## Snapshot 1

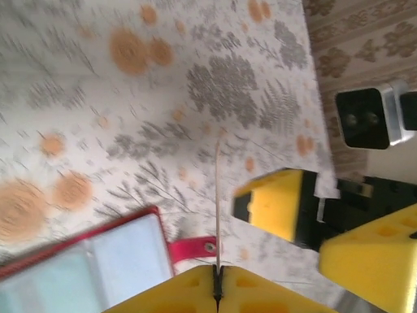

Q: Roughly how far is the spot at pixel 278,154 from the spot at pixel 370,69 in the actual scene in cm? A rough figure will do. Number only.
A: 33
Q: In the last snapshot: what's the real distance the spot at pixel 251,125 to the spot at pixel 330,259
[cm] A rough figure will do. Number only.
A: 33
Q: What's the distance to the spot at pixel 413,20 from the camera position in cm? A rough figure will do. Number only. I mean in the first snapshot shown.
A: 60
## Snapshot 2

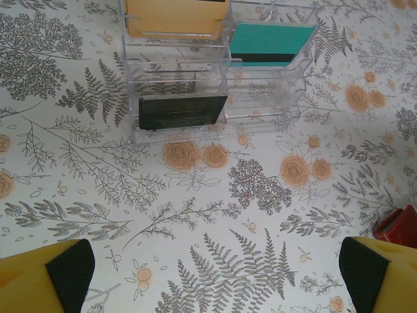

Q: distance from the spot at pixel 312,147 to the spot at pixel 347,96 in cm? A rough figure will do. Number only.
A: 11
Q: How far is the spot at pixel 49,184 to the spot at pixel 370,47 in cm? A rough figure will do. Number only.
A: 51
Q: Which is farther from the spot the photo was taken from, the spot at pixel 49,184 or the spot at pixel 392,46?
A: spot at pixel 392,46
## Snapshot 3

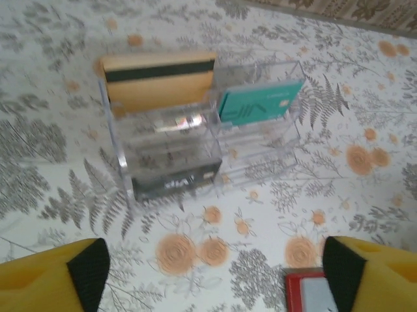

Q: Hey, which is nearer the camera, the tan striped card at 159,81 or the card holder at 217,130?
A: tan striped card
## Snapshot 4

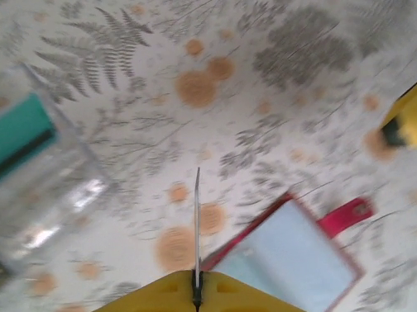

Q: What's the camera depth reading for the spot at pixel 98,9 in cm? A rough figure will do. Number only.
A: 37
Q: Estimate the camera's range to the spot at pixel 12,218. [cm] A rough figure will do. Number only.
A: 26
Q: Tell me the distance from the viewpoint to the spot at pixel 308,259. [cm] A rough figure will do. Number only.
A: 30
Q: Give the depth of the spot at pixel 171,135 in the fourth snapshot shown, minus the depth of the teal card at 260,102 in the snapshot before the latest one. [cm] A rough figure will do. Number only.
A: 7
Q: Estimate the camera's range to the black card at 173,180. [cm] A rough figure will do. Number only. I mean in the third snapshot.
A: 25
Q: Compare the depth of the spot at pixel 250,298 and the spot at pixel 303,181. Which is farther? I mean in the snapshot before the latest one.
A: spot at pixel 303,181
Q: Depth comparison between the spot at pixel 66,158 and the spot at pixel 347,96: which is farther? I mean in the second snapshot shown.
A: spot at pixel 347,96
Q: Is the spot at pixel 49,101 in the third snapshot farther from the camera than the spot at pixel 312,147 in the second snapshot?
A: no
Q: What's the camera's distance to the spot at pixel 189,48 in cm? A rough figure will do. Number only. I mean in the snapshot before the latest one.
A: 36
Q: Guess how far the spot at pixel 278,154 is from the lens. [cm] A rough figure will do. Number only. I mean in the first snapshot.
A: 50
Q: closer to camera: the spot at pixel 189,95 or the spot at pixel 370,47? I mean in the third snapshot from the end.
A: spot at pixel 189,95
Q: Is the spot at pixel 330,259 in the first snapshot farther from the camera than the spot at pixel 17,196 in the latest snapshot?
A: no
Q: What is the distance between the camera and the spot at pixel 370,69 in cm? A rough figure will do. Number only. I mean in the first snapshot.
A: 66
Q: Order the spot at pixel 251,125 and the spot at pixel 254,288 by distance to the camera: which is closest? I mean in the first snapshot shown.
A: spot at pixel 254,288
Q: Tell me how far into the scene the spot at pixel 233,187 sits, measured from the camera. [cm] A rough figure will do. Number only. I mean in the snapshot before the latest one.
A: 30
